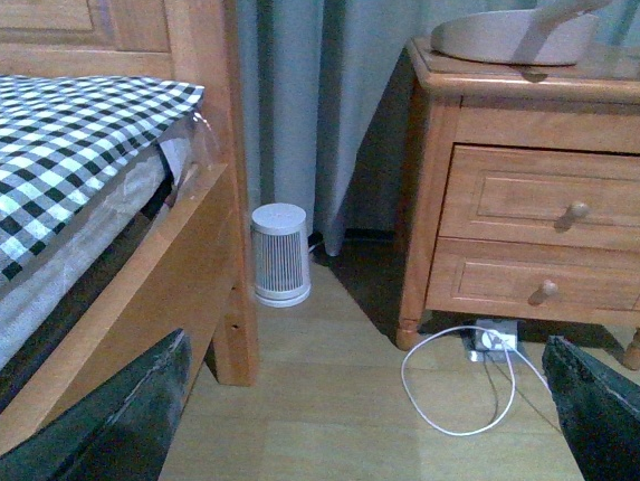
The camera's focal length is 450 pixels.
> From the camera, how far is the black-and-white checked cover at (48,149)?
29.0 cm or so.
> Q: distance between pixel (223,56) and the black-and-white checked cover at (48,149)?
Somewhere around 23.6 cm.
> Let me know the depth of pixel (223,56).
About 47.0 cm.
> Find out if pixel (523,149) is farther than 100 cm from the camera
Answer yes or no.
No
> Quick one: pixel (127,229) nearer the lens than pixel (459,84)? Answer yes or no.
Yes
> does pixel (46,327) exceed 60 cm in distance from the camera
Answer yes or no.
No
